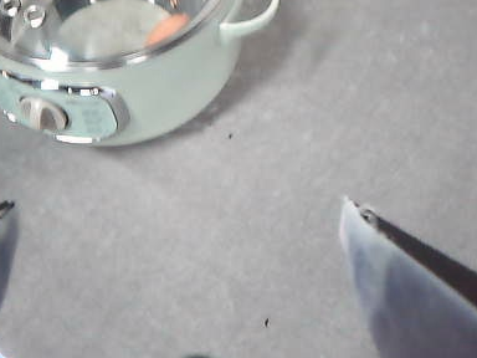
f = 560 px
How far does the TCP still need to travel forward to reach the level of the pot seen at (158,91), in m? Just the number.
0.298
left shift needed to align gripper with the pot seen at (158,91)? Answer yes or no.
yes
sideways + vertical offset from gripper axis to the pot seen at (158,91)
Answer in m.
left 0.025 / down 0.075
